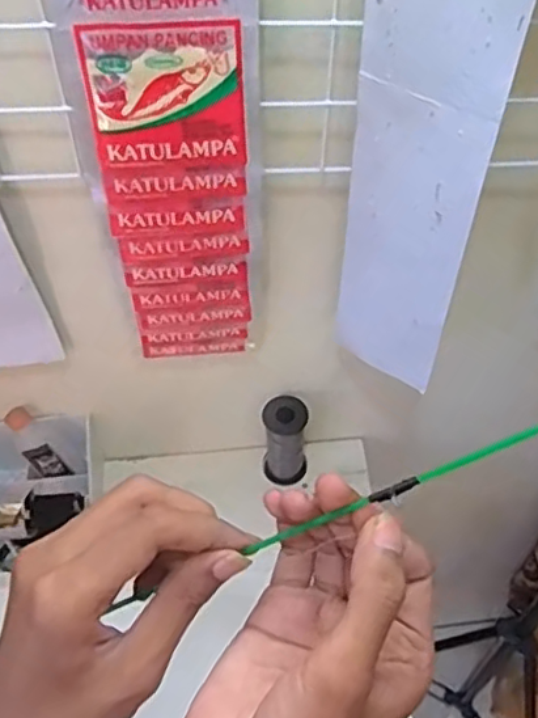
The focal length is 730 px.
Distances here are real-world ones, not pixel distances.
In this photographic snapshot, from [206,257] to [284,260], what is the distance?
90 millimetres

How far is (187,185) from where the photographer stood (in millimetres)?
518

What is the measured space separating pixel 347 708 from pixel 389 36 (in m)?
0.373

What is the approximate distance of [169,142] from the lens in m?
0.485

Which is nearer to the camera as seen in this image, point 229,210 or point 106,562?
point 106,562

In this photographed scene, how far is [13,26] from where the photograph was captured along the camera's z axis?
44.2 cm

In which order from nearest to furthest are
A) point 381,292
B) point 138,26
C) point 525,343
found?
1. point 138,26
2. point 381,292
3. point 525,343

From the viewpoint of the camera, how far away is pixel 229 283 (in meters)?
0.618

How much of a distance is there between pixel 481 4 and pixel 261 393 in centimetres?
46.4

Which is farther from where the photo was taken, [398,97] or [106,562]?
[398,97]

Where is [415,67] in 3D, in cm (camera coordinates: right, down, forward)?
(9.2, -18.3, 44.6)

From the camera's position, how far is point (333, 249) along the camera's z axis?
644mm

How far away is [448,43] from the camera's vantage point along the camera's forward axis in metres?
0.425

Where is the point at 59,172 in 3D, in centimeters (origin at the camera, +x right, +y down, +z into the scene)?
(-15.7, -14.1, 55.4)

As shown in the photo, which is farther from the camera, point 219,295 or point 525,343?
point 525,343

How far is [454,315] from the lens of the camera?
2.396 ft

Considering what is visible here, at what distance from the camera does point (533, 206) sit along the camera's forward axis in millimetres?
620

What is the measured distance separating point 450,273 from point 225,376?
0.291 metres

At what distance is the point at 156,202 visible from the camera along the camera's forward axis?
20.77 inches

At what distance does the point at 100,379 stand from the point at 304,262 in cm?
25.1

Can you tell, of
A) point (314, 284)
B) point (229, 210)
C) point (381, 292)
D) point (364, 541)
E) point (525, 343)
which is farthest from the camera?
point (525, 343)

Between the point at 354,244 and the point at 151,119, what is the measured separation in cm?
19.2

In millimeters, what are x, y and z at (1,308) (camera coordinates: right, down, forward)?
(-225, -44, 630)
